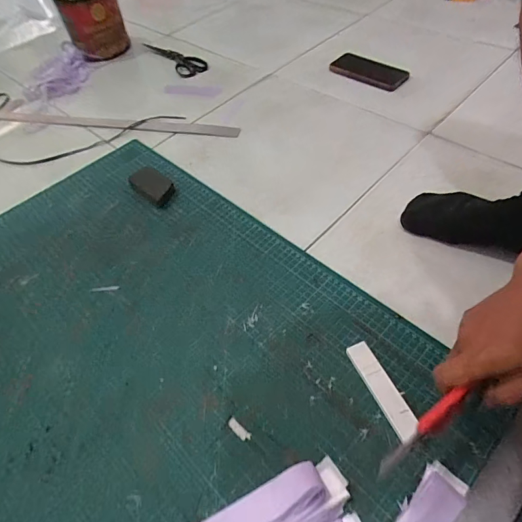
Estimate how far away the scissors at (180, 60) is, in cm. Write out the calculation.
Edges: (144, 46), (208, 64)
True size across the view ≈ 17.1 cm
Size in pixels = √((208 - 144)² + (64 - 46)²) = 66 px
Focal length ≈ 370 px
Depth = focal length · true size / size in pixels = 370 · 17.1 / 66 = 95.9 cm
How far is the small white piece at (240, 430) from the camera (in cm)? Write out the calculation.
Edges: (228, 420), (250, 440)
True size across the view ≈ 3.2 cm
Size in pixels = √((250 - 228)² + (440 - 420)²) = 30 px
Depth = focal length · true size / size in pixels = 370 · 3.2 / 30 = 39.5 cm
